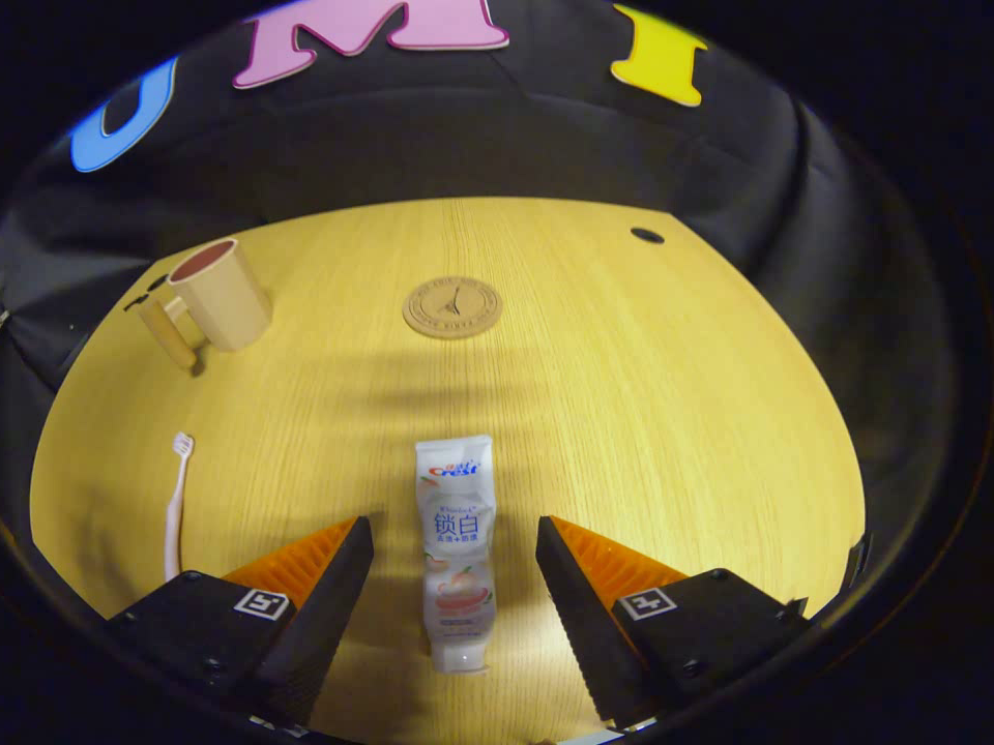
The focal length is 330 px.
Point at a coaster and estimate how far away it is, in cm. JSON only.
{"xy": [452, 307], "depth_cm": 30.9}
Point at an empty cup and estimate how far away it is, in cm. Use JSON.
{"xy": [222, 295], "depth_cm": 23.6}
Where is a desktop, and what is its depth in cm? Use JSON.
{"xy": [669, 414], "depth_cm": 22.2}
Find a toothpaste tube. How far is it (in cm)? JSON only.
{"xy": [457, 548], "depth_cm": 15.1}
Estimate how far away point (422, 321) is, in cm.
29.8
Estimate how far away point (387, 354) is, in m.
0.27
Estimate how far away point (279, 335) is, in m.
0.30
